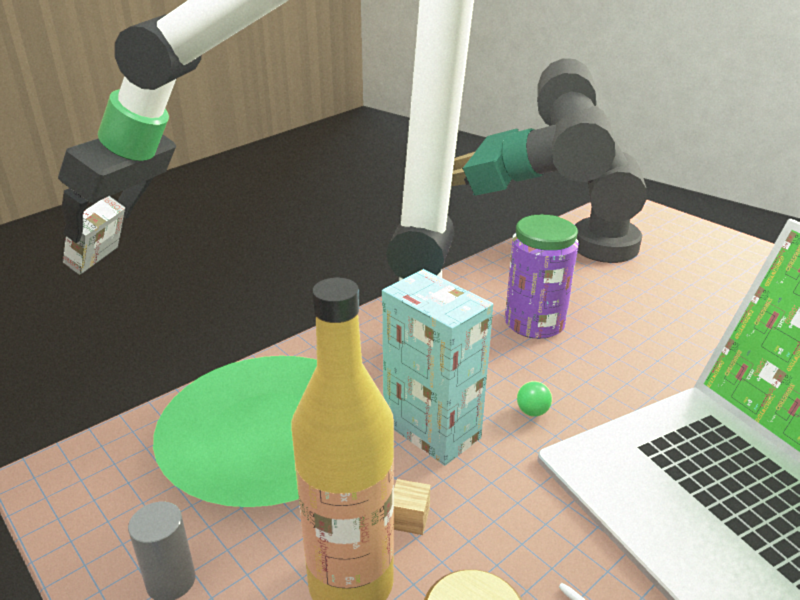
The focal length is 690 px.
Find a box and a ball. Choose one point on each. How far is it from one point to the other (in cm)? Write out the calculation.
Box: pixel (435, 363), depth ≈ 67.6 cm
Ball: pixel (534, 399), depth ≈ 77.5 cm
Gap in the image plane ≈ 12.6 cm
Depth gap = 77.5 − 67.6 = 9.9 cm
Straight-line distance = √(gap in the image plane² + depth gap²) = √(12.6² + 9.9²) = 16.0 cm
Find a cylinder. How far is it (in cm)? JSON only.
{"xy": [162, 550], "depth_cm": 56.3}
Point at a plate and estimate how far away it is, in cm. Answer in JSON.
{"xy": [235, 432], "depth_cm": 76.9}
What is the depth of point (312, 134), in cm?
425.2
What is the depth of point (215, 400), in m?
0.81
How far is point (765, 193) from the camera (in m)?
3.32
